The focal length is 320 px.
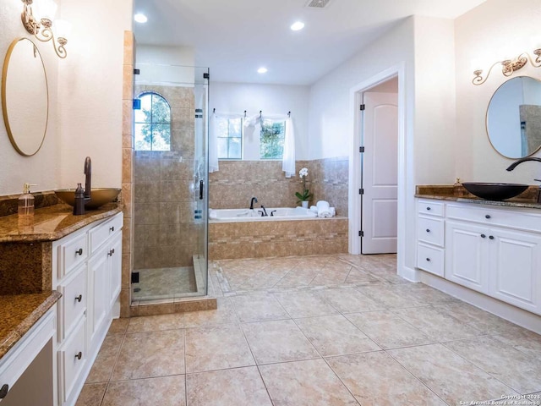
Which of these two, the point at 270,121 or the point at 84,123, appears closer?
the point at 84,123

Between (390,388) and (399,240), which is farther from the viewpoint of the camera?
(399,240)

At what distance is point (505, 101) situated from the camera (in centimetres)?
294

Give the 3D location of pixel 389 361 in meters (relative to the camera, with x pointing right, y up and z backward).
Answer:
(0.70, -0.93, -1.91)

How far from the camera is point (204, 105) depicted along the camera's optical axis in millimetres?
3355

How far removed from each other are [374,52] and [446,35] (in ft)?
2.79

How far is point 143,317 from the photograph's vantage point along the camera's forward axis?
2.53m

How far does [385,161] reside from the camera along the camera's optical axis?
4637 mm

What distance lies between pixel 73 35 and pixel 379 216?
403 cm

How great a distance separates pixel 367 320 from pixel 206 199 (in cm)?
170

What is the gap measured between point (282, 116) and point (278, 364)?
474 cm

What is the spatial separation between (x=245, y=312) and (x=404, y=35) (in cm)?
324

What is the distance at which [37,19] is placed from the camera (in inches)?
81.1

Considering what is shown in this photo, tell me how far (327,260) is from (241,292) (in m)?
1.55

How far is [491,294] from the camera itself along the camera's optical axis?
255 cm

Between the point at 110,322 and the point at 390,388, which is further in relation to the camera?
the point at 110,322

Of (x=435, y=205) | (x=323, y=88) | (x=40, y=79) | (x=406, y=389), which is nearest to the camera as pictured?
(x=406, y=389)

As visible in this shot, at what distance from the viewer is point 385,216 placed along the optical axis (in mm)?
4676

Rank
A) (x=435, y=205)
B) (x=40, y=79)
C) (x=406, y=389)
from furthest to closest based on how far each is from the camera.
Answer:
(x=435, y=205) → (x=40, y=79) → (x=406, y=389)

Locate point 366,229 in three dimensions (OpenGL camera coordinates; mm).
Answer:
(1364, -379, -4613)

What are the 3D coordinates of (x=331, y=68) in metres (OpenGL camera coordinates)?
(0.96, 2.10, -5.07)

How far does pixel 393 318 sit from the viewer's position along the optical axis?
251 cm

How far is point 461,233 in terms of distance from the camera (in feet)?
9.34
